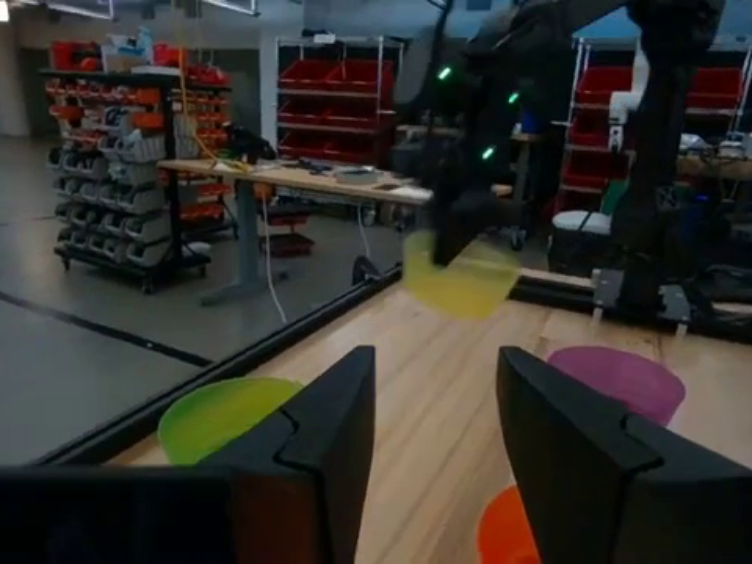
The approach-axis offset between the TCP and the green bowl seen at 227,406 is 0.257 meters.
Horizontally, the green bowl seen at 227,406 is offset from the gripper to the left.
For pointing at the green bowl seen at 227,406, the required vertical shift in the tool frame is down.
